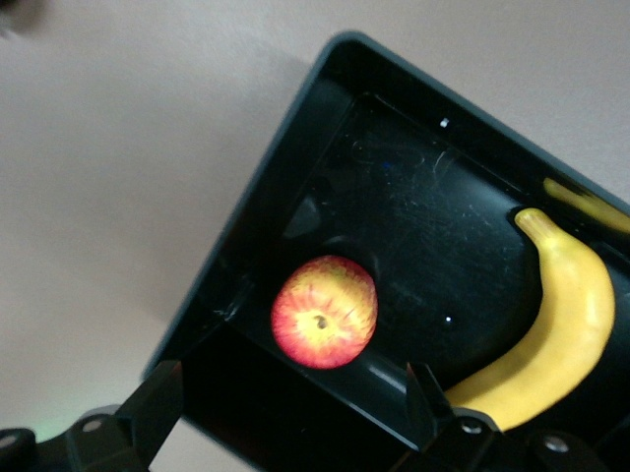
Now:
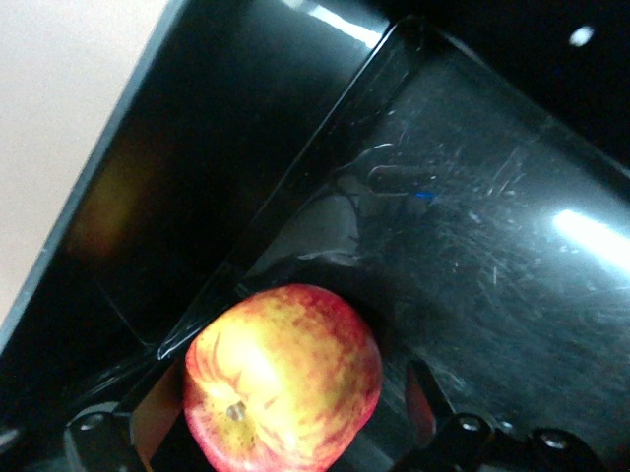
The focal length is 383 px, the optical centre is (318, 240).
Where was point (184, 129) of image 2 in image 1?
[268, 184]
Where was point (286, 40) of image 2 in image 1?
[308, 132]
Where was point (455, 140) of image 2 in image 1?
[398, 160]
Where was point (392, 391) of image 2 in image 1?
[380, 312]
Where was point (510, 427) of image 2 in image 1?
[449, 320]
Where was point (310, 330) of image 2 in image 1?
[334, 275]
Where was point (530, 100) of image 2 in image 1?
[436, 135]
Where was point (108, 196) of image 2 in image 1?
[239, 220]
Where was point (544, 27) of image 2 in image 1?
[430, 113]
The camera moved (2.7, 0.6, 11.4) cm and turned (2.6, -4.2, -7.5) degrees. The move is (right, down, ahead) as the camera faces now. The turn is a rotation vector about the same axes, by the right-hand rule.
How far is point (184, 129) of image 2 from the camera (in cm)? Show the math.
Match in image 1: (268, 184)
Lens distortion: small
With the camera's turn undone = (268, 184) rotated by (-2.6, 4.2, 7.5) degrees = (303, 198)
Shift in x = 303 - 184 = 119 px
Pixels from centre = 303 - 318 = -15 px
Depth = (focal length * move right - pixels from centre * move ahead) / shift = (383 * 2.7 - (-15) * 11.4) / 119 = (1034.1 - (-171)) / 119 = 1205.1 / 119 = 10.1 cm
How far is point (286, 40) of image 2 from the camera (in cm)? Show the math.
Match in image 1: (308, 132)
Lens distortion: small
With the camera's turn undone = (308, 132) rotated by (-2.6, 4.2, 7.5) degrees = (349, 152)
Shift in y = 152 - 40 = 112 px
Pixels from centre = 152 - 240 = -88 px
Depth = (focal length * move down - pixels from centre * move ahead) / shift = (383 * 0.6 - (-88) * 11.4) / 112 = (229.8 - (-1003.2)) / 112 = 1233 / 112 = 11.0 cm
